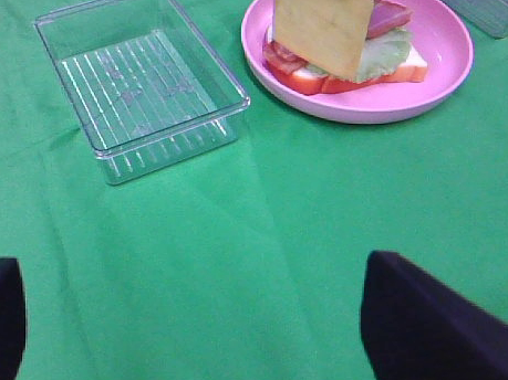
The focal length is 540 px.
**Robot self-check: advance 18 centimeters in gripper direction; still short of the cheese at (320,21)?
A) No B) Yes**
B) Yes

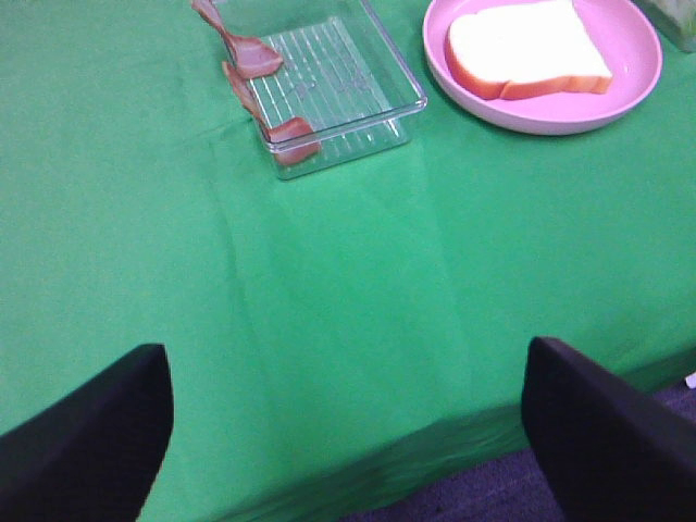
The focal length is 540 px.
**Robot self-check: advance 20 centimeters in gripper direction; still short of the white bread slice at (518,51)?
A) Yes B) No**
A) Yes

